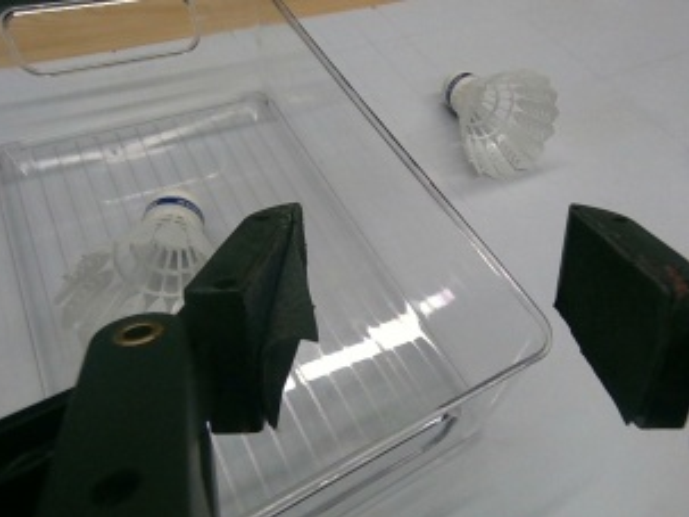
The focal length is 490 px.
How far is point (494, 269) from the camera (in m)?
0.16
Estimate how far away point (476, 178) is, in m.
0.30
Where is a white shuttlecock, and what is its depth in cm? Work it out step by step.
Position in the image: (501, 103)
Endpoints: (500, 74), (504, 176)
Span in the image = √((504 − 500)² + (176 − 74)²) = 102 px
Real span ≈ 6.0 cm
Depth = focal length × real span / span in the image = 490 × 6.0 / 102 = 28.8 cm
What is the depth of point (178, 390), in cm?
6.3
